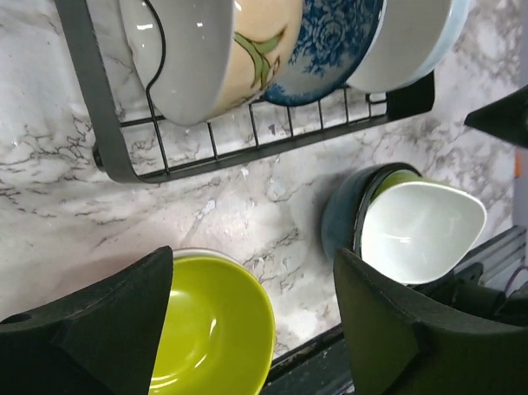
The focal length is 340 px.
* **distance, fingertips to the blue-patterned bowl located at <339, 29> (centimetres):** 17
